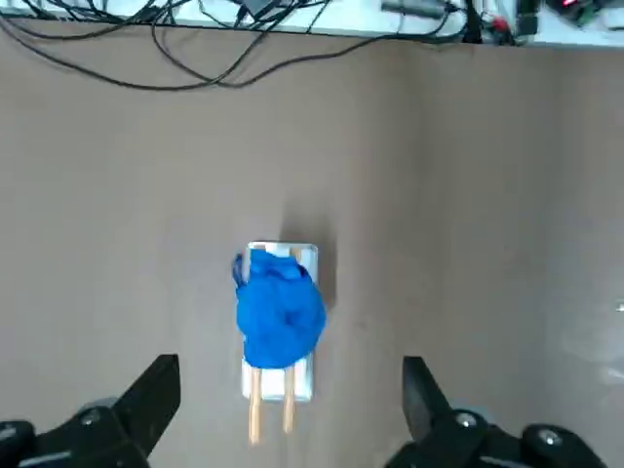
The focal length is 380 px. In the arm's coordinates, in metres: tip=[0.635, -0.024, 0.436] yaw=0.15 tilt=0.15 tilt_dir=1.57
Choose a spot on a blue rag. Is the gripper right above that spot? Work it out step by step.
Blue rag: pixel (280, 312)
Spot straight below the gripper: (307, 275)
Error right in the image ≈ -0.029 m
Error up in the image ≈ -0.027 m
Image right, in the arm's axes = (cos(yaw), sin(yaw)) = (cos(0.15), sin(0.15)) = (0.989, 0.149)
Image up, in the arm's axes = (-sin(yaw), cos(yaw)) = (-0.149, 0.989)
Move = error right × image right + error up × image up = -0.029 × (0.989, 0.149) + (-0.027) × (-0.149, 0.989) = (-0.025, -0.031) m
New position = tip + move = (0.635, -0.024) + (-0.025, -0.031) = (0.610, -0.055) m
Length of the move = √((-0.025)² + (-0.031)²) = 0.040 m
Lined up (within 0.02 m)? 0.040 ≥ 0.02, so no
